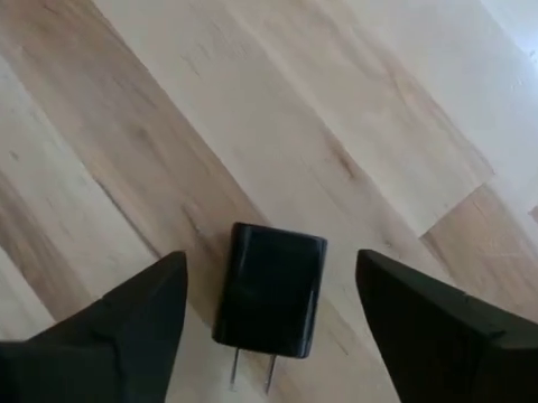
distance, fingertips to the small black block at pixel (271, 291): 11 millimetres
